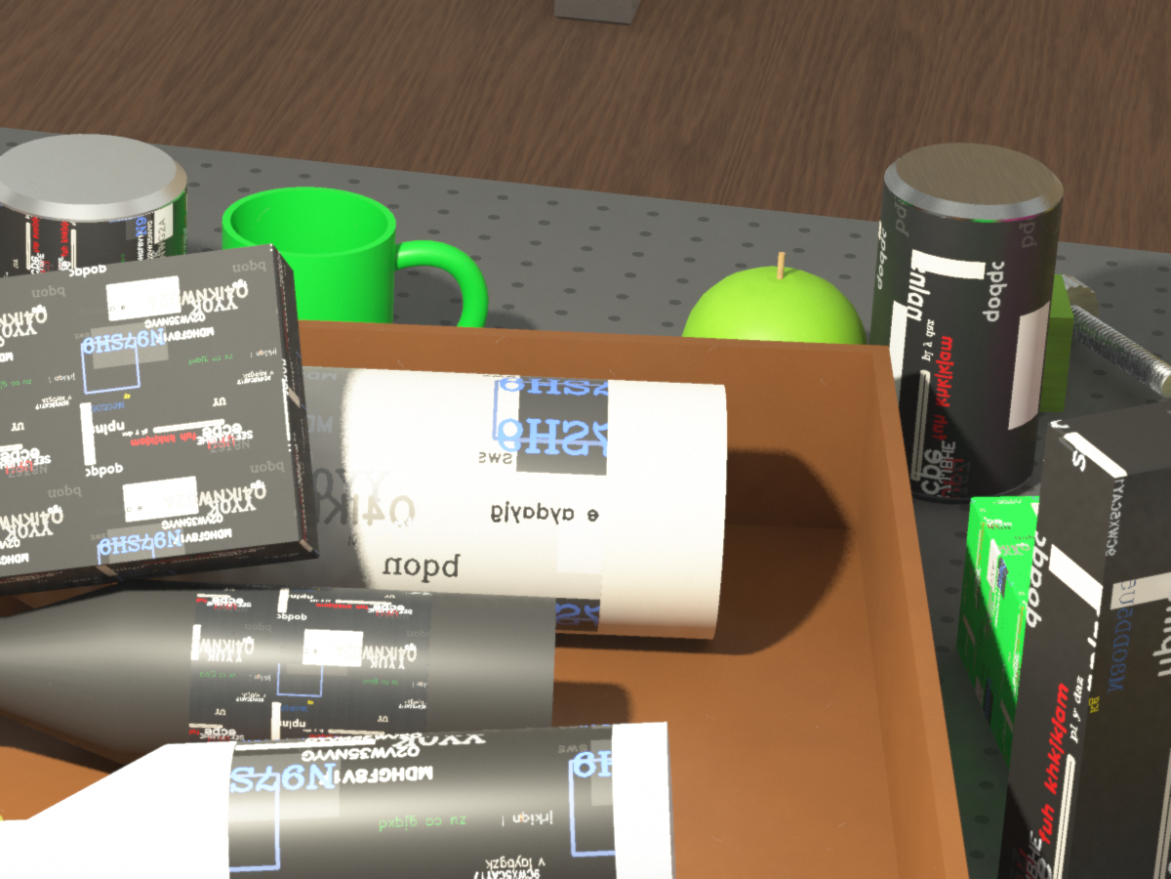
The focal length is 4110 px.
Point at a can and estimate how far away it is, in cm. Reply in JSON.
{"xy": [966, 313], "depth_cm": 149.7}
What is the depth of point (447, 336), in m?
1.47
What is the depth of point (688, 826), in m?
1.32
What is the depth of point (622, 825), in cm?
112.5
